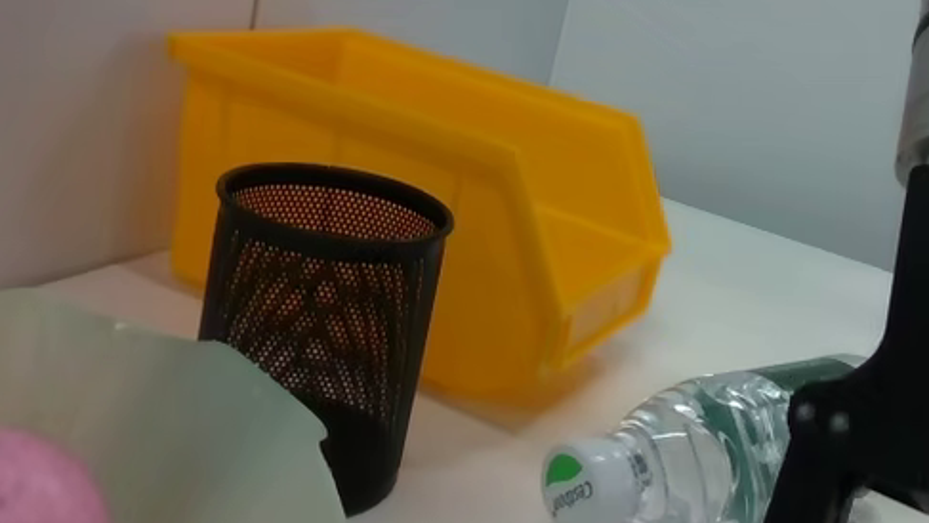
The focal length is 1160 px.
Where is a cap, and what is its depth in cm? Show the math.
Pixel: (590, 493)
Opposite edges: (543, 496), (635, 478)
Span in the image = √((635 - 543)² + (496 - 478)²) = 94 px
Actual span ≈ 3.3 cm
Depth = focal length × actual span / span in the image = 1160 × 3.3 / 94 = 40.7 cm
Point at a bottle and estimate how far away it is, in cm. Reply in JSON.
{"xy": [687, 468], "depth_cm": 41.0}
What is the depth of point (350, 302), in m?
0.380
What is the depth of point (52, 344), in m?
0.385
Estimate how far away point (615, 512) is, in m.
0.392
